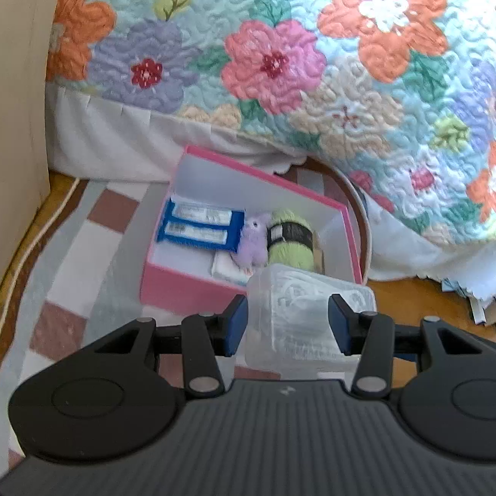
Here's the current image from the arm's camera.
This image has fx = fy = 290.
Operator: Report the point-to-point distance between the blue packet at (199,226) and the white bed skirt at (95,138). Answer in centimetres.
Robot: 21
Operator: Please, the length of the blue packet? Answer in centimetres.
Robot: 12
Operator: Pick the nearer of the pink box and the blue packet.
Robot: pink box
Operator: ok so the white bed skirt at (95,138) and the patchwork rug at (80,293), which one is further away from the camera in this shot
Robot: white bed skirt
